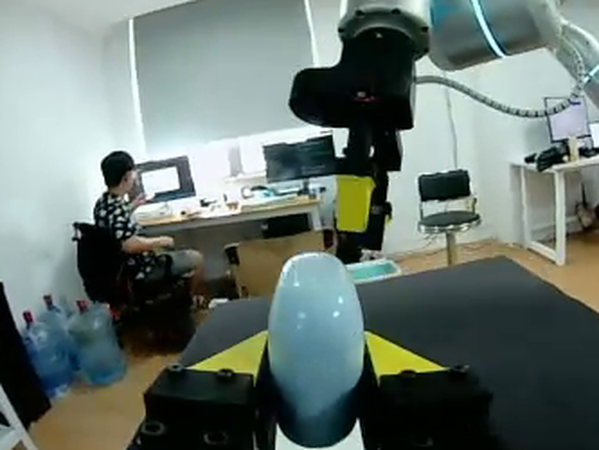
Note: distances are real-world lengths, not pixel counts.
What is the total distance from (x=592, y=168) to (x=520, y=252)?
121.8 cm

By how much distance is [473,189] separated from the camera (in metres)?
2.890

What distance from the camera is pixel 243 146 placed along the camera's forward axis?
2966mm

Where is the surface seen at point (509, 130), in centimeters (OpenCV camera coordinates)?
(165.1, -71.7, 258.1)

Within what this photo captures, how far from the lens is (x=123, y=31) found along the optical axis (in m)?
2.807

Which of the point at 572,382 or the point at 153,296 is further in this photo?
the point at 153,296

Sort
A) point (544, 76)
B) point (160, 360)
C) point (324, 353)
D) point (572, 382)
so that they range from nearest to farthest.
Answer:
point (324, 353), point (572, 382), point (160, 360), point (544, 76)

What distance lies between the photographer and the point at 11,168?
176.8cm

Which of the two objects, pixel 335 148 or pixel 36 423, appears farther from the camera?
pixel 335 148

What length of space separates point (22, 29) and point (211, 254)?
223.2cm

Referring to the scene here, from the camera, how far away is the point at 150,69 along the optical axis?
112.59 inches

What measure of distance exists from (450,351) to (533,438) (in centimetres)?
20.7

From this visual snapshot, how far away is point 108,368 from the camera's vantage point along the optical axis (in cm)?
178.0

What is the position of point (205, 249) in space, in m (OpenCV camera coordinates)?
(-0.741, 0.199, 2.950)

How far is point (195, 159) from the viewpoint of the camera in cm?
299.0

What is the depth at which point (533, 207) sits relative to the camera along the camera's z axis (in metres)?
2.641

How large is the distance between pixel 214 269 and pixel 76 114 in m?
1.643

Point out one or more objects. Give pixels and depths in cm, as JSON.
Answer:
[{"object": "case", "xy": [313, 344], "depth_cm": 9.0}]
